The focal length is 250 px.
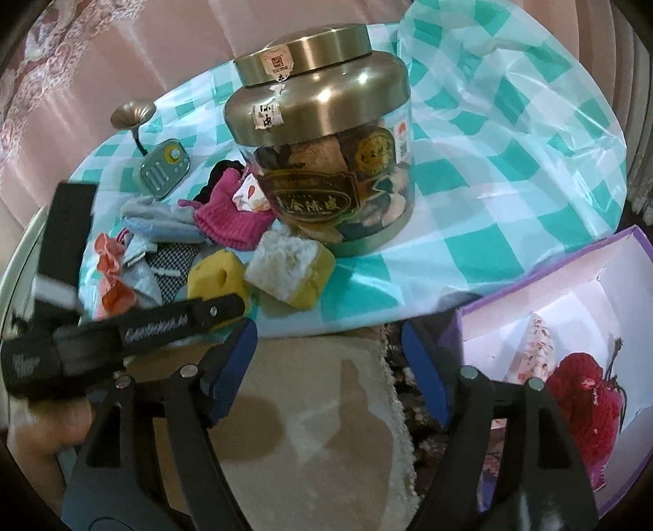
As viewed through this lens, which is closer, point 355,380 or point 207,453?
point 207,453

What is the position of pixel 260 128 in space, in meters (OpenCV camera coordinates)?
(-0.038, -0.070, 0.123)

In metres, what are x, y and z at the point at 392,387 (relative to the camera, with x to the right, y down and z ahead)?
(0.048, 0.102, 0.170)

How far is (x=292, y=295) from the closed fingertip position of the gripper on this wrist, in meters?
0.052

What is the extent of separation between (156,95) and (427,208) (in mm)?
744

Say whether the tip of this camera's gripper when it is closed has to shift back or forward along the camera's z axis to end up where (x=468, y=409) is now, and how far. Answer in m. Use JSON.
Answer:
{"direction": "back", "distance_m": 0.076}

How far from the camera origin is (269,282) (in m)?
0.181

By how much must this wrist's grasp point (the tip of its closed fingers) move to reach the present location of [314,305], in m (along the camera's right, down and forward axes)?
(-0.013, 0.002, 0.058)

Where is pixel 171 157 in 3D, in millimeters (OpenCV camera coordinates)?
(-315, -191, 398)

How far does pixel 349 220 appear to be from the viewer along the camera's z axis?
18.1 cm

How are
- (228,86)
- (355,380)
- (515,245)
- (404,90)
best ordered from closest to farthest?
(404,90)
(355,380)
(515,245)
(228,86)

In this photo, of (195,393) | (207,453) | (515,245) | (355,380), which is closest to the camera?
(207,453)

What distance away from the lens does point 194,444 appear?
42 millimetres

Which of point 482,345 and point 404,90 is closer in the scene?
point 404,90

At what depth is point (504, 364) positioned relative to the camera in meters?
0.201

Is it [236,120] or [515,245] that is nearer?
[236,120]

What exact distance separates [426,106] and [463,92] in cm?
7.6

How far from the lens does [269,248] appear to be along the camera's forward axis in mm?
193

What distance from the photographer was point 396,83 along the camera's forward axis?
12.0cm

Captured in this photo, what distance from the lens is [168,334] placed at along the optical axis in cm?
9.3

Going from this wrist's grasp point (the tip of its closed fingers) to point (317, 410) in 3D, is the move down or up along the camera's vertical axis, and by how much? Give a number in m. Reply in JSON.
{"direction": "down", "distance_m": 0.054}

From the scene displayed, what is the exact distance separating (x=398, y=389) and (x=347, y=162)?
173mm

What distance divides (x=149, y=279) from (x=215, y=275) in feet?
0.270

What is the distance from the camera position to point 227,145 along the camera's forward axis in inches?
18.50

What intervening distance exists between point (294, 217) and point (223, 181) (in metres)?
0.161

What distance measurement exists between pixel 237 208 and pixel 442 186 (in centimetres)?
22.7

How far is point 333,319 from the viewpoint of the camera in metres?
0.178
